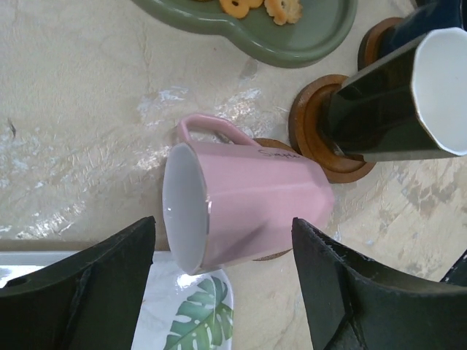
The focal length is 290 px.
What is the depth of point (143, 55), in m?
0.231
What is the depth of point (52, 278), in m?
0.075
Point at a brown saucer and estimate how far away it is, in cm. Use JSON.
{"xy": [368, 49], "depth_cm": 29.9}
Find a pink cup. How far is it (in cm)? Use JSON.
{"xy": [232, 197], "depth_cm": 15.4}
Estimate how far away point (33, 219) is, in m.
0.203
